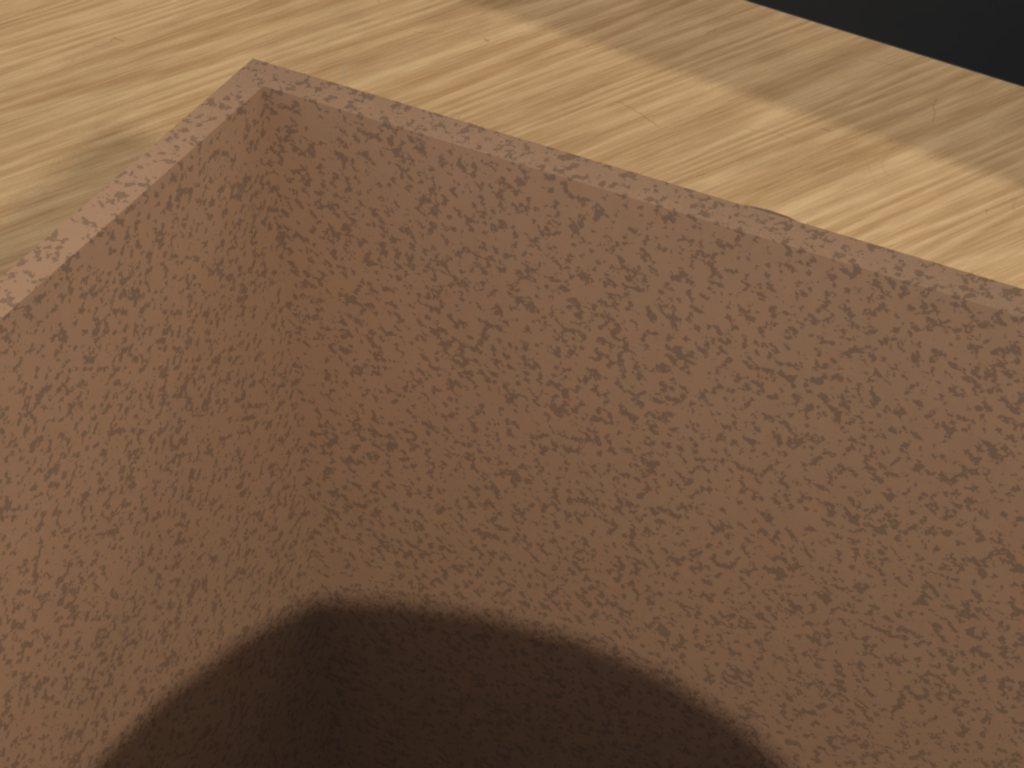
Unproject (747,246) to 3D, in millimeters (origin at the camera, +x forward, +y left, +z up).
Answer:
(356, -38, 22)

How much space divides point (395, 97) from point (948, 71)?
0.646ft

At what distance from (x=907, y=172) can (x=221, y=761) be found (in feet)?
1.230

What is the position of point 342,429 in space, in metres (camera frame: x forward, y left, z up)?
(0.435, 0.033, -0.009)

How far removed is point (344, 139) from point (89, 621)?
0.316 ft

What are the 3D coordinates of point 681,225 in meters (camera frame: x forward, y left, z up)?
(0.360, -0.028, 0.026)

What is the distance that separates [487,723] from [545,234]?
0.446 ft

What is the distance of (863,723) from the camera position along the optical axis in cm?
41.1

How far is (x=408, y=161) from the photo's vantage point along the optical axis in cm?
38.2

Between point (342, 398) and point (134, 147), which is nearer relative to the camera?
point (342, 398)

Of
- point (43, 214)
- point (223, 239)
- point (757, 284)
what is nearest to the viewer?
point (757, 284)

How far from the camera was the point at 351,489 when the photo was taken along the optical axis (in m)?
0.445

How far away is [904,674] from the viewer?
39.8 centimetres

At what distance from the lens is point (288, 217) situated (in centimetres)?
40.6

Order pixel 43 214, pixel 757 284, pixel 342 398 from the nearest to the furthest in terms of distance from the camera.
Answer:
1. pixel 757 284
2. pixel 342 398
3. pixel 43 214

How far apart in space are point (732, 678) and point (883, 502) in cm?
6.3

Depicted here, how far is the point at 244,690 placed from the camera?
1.497 ft

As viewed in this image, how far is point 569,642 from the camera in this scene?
1.443 ft

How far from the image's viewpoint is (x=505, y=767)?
1.564 ft

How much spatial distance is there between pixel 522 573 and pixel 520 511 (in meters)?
0.017

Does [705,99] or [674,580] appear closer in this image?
[674,580]

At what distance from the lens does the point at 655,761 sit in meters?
0.449

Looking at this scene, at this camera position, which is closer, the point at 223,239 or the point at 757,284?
the point at 757,284
